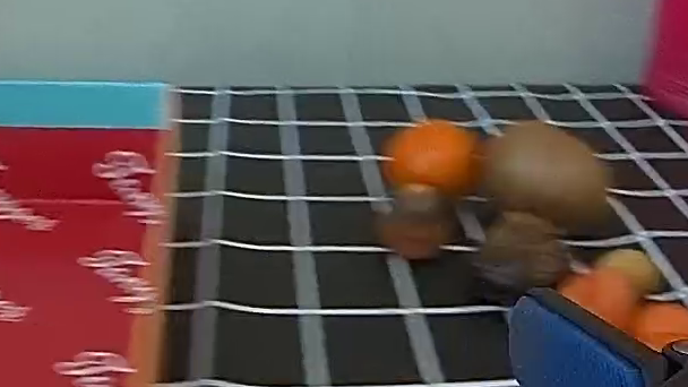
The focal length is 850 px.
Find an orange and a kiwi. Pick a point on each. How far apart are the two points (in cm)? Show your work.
Orange: at (435, 155), depth ≈ 36.7 cm
Kiwi: at (534, 170), depth ≈ 34.5 cm
Difference across the image ≈ 4.0 cm
Depth difference = 36.7 - 34.5 = 2.2 cm
Straight-line distance = √(difference across the image² + depth difference²) = √(4.0² + 2.2²) = 4.6 cm
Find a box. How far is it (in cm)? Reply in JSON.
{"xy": [25, 200], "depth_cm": 38.1}
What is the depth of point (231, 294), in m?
0.319
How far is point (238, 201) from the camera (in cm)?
39.4
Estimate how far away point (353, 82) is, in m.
0.582
